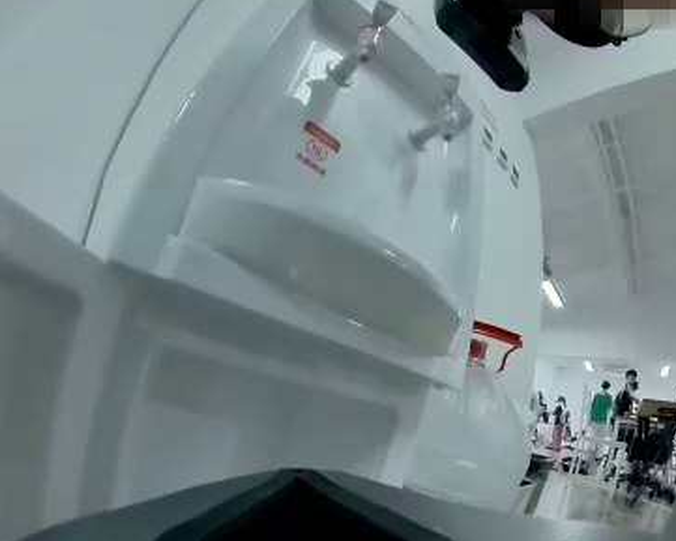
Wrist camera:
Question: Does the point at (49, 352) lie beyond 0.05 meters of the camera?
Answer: Yes

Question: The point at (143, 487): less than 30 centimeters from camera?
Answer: Yes

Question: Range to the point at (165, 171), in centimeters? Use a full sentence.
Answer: Looking through the camera, the point at (165, 171) is about 12.9 centimeters away.

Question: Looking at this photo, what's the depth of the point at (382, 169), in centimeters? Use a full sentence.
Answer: In camera coordinates, the point at (382, 169) has a depth of 27.2 centimeters.

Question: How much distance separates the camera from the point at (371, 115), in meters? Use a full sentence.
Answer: The point at (371, 115) sits 0.281 meters from the camera.

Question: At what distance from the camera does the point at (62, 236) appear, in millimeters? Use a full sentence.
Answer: The estimated depth of the point at (62, 236) from the camera is 78 millimeters.

